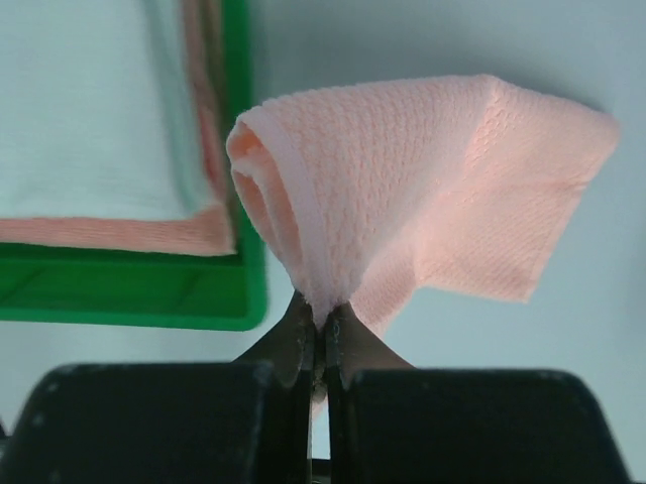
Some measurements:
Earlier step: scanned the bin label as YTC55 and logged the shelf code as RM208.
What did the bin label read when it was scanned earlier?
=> The bin label was scanned as YTC55.
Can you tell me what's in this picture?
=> A dark two-jawed gripper is pinching a pink textured cloth above a pale surface, beside a green container with folded pale blue and pink cloths in it.
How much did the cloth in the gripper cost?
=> Can't tell from the photo.
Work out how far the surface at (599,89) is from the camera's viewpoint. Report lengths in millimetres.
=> 240 millimeters
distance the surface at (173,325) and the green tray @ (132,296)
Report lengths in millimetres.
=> 37 millimeters
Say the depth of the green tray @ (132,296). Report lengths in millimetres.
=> 261 millimeters
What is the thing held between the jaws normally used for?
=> A cloth like this is normally used for wiping or drying things.
